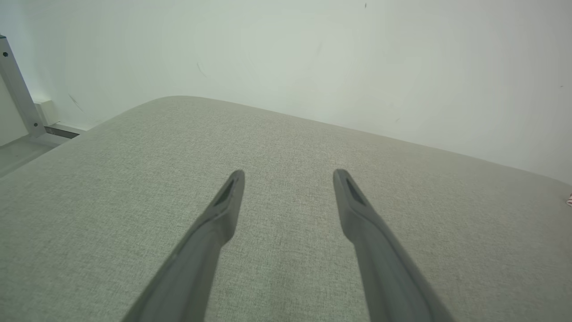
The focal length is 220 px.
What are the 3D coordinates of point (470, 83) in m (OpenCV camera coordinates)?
(0.484, -0.227, 0.553)

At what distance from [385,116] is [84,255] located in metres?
0.686

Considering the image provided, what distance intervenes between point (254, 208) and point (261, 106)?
48.7 cm

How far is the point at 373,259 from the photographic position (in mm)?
66

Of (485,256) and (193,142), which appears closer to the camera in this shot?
(485,256)

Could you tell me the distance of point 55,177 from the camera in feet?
0.750

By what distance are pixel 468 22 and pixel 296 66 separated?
1.387ft

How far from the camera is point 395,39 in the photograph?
52.3cm

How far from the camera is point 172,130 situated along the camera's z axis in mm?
333

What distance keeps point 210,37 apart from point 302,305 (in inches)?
25.76

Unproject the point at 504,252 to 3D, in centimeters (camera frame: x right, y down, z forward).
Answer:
(25.0, 9.7, 23.6)

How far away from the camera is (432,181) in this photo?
327 millimetres

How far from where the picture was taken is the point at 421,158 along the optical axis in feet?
1.298

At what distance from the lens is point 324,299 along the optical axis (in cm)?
17.5

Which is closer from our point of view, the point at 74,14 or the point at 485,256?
the point at 485,256

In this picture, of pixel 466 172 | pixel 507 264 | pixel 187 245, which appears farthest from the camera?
pixel 466 172

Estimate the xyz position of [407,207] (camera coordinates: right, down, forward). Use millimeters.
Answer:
(150, 48, 267)

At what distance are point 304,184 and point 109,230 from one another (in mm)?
205

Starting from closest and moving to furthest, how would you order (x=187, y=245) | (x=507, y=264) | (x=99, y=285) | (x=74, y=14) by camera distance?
1. (x=187, y=245)
2. (x=99, y=285)
3. (x=507, y=264)
4. (x=74, y=14)

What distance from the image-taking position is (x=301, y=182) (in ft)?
0.898

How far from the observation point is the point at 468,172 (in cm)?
38.5

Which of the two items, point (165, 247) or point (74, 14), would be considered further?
point (74, 14)

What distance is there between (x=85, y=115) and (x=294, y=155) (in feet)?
2.888
